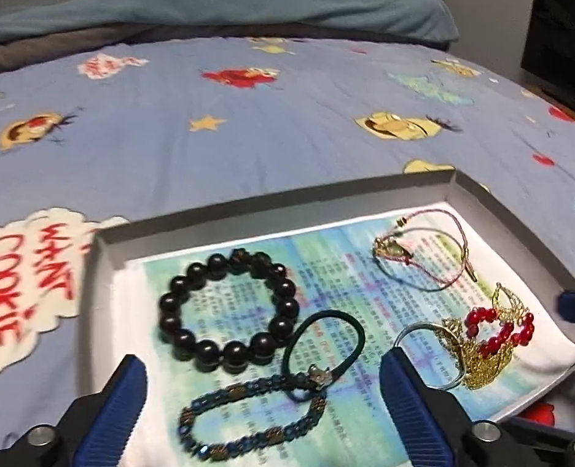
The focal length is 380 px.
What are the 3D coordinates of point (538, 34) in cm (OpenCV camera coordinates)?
(110.4, -88.9, 121.3)

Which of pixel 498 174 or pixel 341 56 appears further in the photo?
pixel 341 56

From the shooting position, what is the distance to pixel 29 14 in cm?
69.4

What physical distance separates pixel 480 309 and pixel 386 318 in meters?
0.068

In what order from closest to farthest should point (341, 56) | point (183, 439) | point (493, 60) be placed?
point (183, 439) → point (341, 56) → point (493, 60)

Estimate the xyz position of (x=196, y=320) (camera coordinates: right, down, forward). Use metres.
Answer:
(-0.053, 0.050, 0.213)

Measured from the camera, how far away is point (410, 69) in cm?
74.0

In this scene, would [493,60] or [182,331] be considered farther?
[493,60]

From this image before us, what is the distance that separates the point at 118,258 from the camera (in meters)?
0.236

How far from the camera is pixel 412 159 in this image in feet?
1.300

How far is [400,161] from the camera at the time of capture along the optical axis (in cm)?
38.9

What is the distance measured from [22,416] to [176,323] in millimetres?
104

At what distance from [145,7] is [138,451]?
981mm

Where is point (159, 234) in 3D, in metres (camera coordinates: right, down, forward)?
(-0.085, 0.000, 0.241)

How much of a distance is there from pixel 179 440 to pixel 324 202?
0.189 meters

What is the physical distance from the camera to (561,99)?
120.7 cm

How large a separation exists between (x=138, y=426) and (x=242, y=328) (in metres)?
0.081

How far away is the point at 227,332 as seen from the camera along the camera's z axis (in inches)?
8.15

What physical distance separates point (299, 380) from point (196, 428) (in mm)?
57

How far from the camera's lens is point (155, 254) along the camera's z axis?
9.67 inches

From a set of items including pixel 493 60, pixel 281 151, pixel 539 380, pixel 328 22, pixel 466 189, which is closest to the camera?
pixel 539 380

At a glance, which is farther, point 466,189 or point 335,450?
point 466,189

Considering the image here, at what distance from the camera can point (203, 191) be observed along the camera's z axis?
31.9 centimetres
